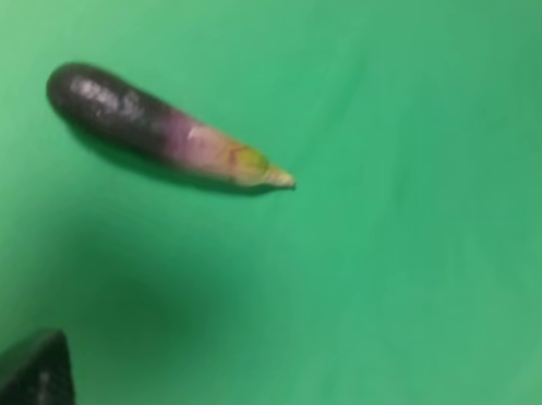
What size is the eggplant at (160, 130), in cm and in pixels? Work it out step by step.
Actual size ~ 16.5 cm
Edge pixels: (49, 78), (278, 186)
Apparent size = sqrt((278 - 49)**2 + (186 - 78)**2) = 253 px
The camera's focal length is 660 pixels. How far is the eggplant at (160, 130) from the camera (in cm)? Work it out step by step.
Depth = focal length * actual size / apparent size = 660 * 16.5 / 253 = 43.0 cm
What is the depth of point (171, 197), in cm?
45.9
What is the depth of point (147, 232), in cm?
45.3
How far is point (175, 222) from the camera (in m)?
0.455
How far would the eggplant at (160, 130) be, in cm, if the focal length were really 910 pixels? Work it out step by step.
Depth = focal length * actual size / apparent size = 910 * 16.5 / 253 = 59.3 cm
